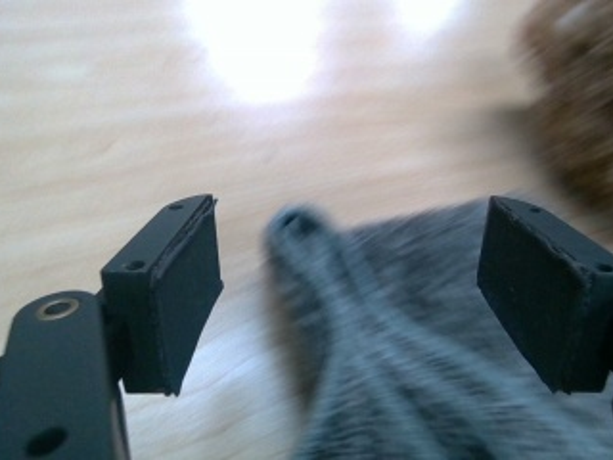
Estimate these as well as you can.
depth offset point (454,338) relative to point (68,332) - 8.9 centimeters
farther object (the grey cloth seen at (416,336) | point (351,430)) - The grey cloth seen at (416,336)
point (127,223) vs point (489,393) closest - Point (489,393)
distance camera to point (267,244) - 17.3 centimeters
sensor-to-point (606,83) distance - 18.8 centimeters
